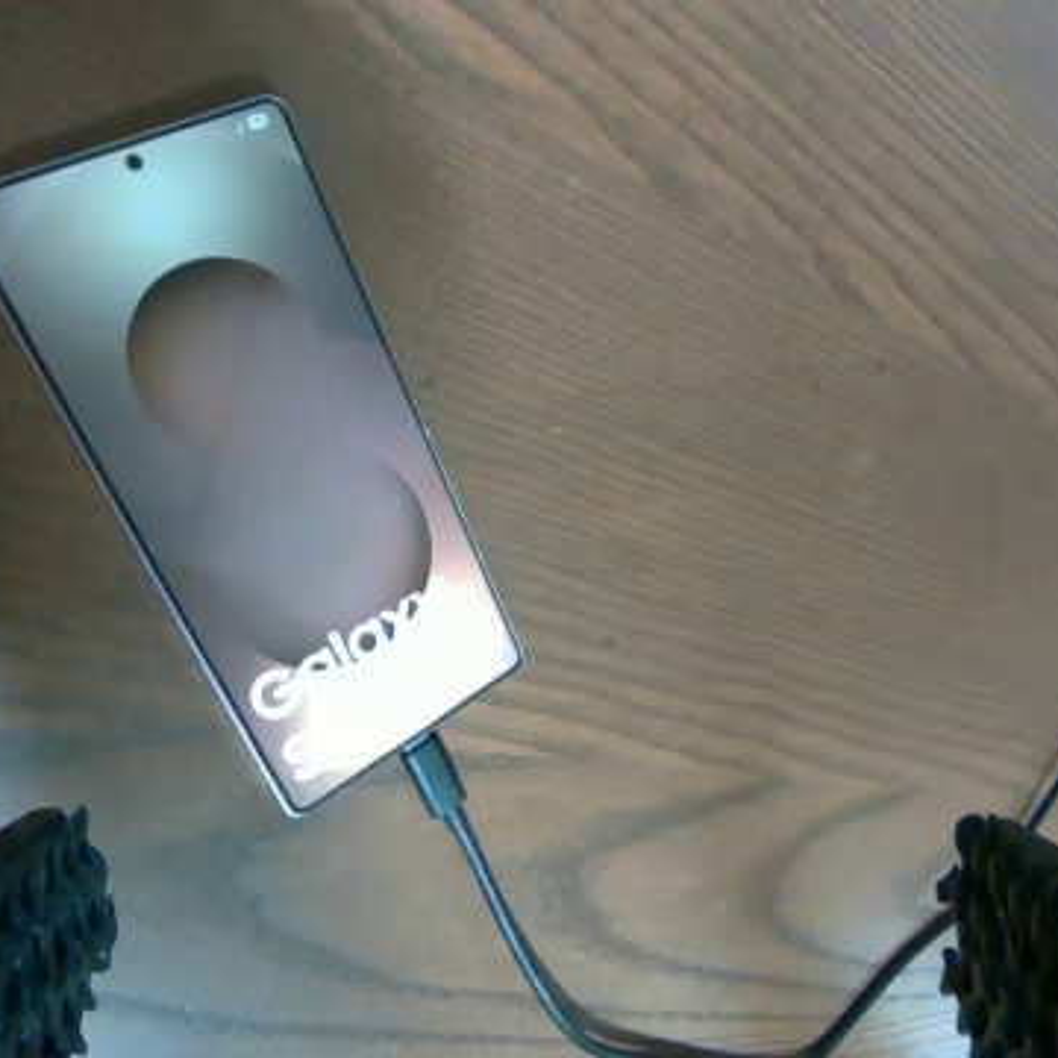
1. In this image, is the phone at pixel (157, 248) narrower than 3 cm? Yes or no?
No.
